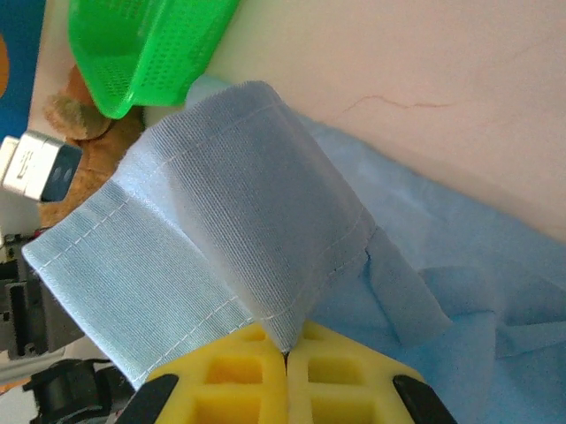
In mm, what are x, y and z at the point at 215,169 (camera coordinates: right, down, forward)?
(-15, -10, 77)

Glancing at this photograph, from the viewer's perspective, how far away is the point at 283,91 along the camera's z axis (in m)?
0.357

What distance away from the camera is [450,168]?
0.822 feet

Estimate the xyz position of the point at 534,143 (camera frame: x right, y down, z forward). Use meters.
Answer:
(0.160, -0.043, 0.218)

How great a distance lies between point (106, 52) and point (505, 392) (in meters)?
0.604

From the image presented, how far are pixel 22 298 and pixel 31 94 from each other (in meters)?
0.472

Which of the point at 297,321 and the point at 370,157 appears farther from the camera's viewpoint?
the point at 370,157

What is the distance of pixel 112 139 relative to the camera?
0.492 metres

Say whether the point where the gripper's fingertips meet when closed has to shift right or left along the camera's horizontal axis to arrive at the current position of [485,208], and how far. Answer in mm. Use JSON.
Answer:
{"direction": "right", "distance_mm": 136}

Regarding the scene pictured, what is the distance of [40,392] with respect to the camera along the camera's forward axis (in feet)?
1.360

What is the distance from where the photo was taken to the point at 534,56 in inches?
8.61

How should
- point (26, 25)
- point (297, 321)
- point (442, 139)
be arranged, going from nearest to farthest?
point (297, 321) < point (442, 139) < point (26, 25)

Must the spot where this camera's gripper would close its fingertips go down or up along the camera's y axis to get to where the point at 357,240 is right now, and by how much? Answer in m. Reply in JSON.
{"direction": "up", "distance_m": 0.025}

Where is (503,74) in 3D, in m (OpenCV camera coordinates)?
(0.149, -0.092, 0.230)

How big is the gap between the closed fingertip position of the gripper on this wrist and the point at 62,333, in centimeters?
15.3

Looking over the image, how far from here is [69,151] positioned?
0.779ft

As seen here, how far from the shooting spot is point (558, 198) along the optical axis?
0.687 feet

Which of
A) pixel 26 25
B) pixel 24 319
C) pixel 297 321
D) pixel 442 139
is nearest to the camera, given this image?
pixel 297 321

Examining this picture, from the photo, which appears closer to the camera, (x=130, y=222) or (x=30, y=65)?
(x=130, y=222)

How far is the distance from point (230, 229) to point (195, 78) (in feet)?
1.366

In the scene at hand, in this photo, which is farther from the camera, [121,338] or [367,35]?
[367,35]

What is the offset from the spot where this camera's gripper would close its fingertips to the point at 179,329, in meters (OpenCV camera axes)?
(-0.030, -0.001, 0.002)

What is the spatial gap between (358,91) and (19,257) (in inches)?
10.73

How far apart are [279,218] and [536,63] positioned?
0.232 meters

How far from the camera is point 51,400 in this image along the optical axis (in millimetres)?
413

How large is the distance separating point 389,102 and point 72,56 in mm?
509

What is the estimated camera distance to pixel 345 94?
0.309 meters
